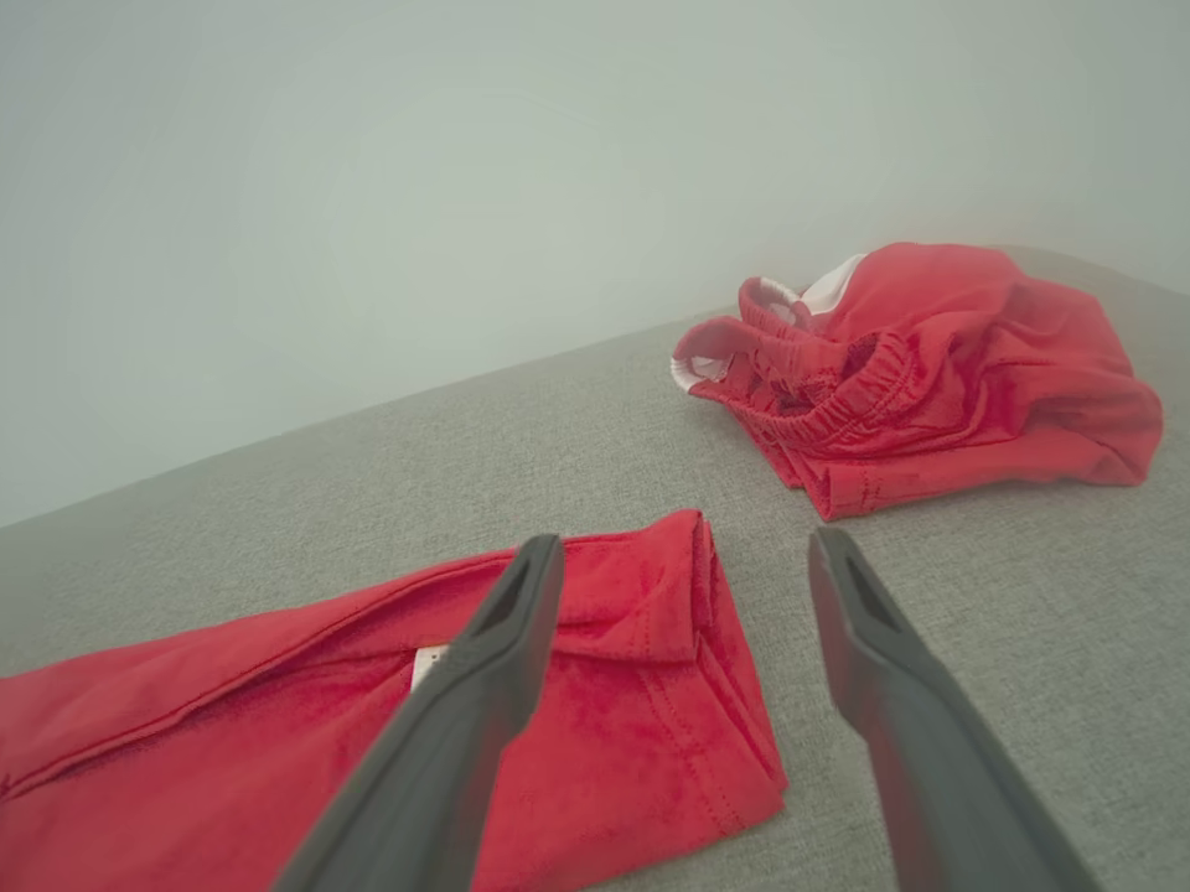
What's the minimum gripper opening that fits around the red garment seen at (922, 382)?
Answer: ~16.3 cm
